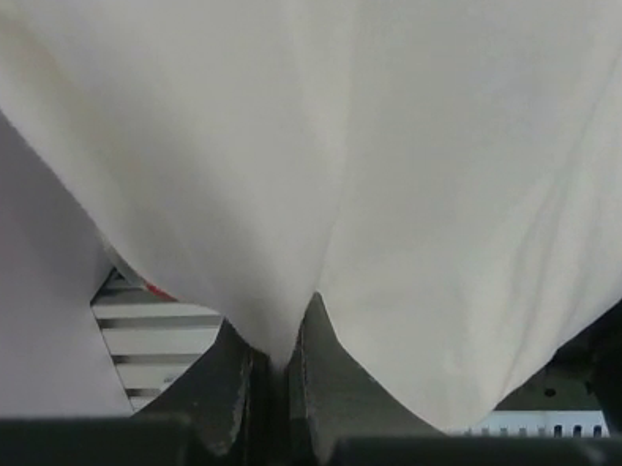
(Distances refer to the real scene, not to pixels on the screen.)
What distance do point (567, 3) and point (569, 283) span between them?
11.9cm

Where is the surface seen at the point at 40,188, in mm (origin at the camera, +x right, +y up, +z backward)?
(-147, 24, -331)

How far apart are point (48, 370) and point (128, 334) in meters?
0.065

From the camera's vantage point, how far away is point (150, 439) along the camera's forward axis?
3.4 centimetres

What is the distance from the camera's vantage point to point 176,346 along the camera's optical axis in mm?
388

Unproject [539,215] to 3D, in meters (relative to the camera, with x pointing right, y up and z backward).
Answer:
(0.101, 0.008, -0.277)

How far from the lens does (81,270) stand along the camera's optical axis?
369 millimetres

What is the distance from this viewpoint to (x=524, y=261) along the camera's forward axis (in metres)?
0.281

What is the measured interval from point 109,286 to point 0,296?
3.81 inches

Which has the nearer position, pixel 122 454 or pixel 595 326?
pixel 122 454

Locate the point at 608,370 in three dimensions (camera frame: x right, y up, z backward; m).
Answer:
(0.149, -0.069, -0.315)

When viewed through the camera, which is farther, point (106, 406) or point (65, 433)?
point (106, 406)

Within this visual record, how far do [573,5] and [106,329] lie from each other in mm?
314

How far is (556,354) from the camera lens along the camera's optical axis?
343 millimetres

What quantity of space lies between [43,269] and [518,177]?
0.247 m

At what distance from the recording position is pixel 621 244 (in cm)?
27.9

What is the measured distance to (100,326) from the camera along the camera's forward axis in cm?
38.9

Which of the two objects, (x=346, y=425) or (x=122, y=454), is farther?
(x=346, y=425)

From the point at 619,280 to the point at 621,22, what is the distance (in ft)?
0.380

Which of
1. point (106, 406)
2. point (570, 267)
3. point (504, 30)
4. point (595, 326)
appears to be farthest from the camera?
point (106, 406)

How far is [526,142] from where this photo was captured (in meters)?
0.261

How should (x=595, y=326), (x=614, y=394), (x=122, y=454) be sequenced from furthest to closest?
(x=595, y=326)
(x=614, y=394)
(x=122, y=454)

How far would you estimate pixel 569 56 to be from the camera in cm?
24.8
